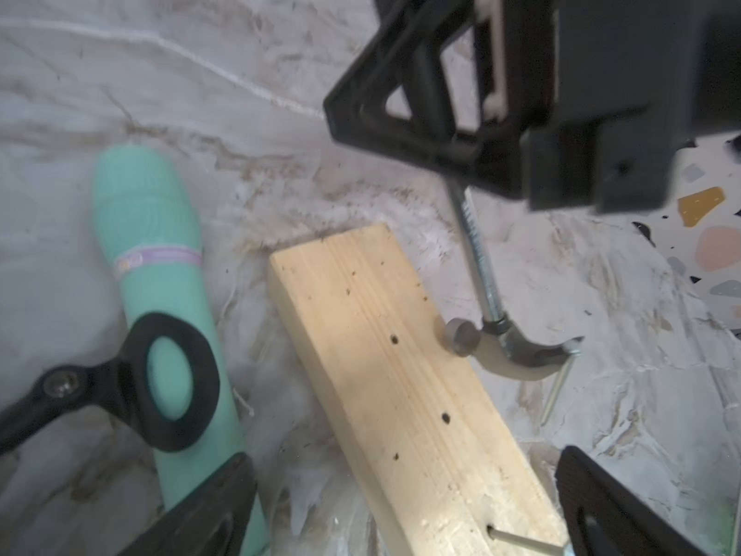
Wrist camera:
Is the wooden block at <439, 464> on the left or right of the gripper as seen in the photo? Tell me briefly.
I'm going with right.
Moving forward 20 millimeters along where it's aimed, does the hand stay short of the wooden block at <439, 464>?
yes
